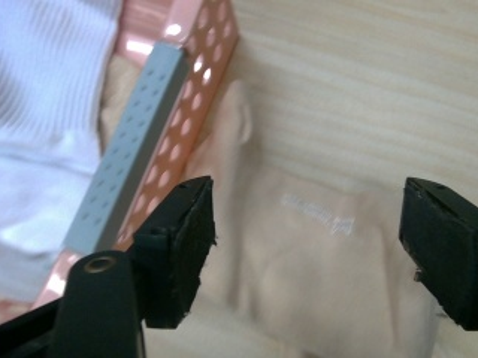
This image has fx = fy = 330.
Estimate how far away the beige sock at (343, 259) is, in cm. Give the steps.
Actual span ≈ 15.7 cm
Edge pixels: (187, 169), (433, 312)
Span in pixels = √((433 − 187)² + (312 − 169)²) = 285 px
Distance from the camera = focal length × actual span / span in pixels = 330 × 15.7 / 285 = 18.2 cm
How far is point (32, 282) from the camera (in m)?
0.172
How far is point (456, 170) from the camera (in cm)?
18.2
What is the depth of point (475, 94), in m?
0.188
